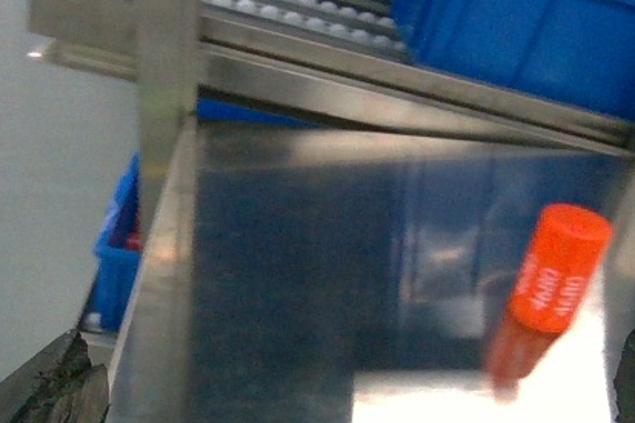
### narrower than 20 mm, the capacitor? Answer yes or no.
No

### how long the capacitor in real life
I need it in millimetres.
Roughly 93 mm

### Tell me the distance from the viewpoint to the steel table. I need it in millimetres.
Roughly 444 mm

